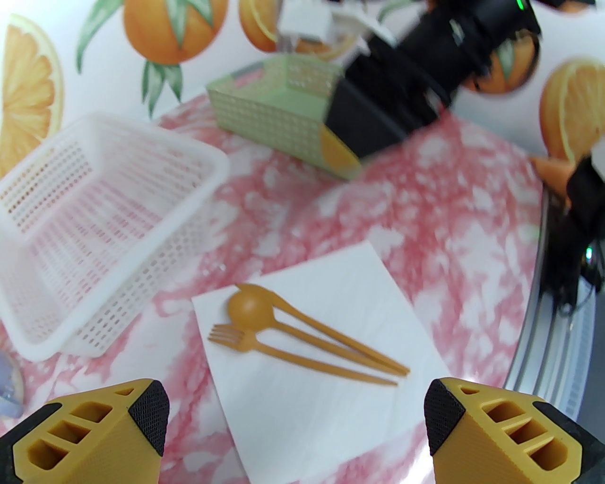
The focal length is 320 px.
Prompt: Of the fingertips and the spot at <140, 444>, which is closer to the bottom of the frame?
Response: The spot at <140, 444>.

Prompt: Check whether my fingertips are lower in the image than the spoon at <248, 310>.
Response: Yes.

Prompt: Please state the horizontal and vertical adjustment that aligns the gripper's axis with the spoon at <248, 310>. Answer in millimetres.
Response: left 29, then down 99

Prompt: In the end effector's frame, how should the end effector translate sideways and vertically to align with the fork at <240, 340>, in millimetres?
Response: left 36, then down 115

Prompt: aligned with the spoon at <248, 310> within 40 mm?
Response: No.

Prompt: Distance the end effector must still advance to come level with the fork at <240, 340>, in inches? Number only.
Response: 5.6

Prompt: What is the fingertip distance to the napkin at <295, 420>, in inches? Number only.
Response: 6.9

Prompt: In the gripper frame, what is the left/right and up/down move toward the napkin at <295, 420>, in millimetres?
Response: right 9, then down 156

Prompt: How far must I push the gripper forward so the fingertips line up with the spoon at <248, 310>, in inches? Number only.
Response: 6.5

